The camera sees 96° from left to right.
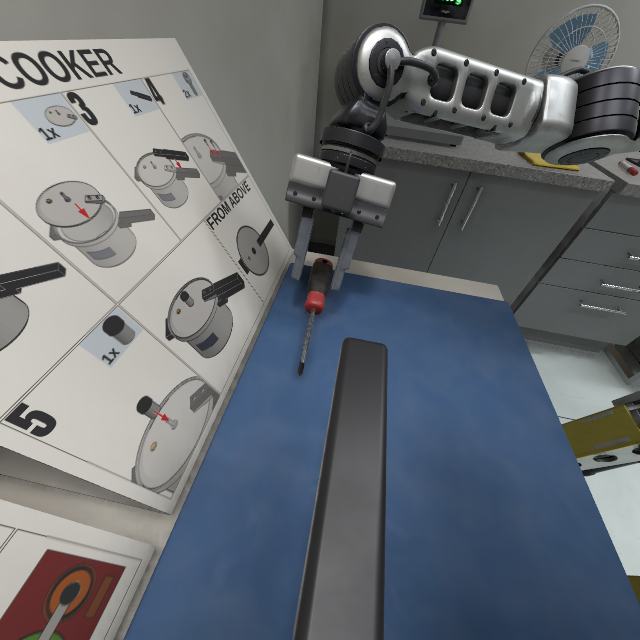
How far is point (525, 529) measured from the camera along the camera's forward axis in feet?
0.792

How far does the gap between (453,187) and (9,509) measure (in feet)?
4.102

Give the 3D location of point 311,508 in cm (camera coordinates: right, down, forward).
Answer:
(-0.7, 15.7, 23.8)

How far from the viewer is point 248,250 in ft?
1.294

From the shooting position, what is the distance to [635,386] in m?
1.453

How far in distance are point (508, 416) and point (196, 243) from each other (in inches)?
15.39

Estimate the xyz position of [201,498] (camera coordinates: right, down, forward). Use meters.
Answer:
(-0.098, 0.147, 0.236)

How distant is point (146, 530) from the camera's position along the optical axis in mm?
228

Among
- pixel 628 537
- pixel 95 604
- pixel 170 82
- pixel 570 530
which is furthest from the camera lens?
pixel 628 537

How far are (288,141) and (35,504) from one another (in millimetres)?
1176

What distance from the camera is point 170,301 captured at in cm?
26.8

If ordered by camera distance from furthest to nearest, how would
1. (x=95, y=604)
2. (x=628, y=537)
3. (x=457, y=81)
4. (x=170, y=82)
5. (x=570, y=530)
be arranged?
1. (x=628, y=537)
2. (x=170, y=82)
3. (x=457, y=81)
4. (x=570, y=530)
5. (x=95, y=604)

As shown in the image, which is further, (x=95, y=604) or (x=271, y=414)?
(x=271, y=414)

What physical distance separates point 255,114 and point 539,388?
0.840 metres

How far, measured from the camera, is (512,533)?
0.239 m

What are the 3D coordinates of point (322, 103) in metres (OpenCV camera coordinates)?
(0.012, -1.078, 1.423)

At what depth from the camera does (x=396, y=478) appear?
26.0 cm

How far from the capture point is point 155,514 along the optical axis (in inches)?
9.27

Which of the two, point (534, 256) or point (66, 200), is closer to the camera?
point (66, 200)

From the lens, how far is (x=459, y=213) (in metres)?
1.144

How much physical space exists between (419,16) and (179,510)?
160.5 centimetres

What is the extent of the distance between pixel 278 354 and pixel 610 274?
156.2 centimetres

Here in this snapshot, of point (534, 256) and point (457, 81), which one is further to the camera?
point (534, 256)
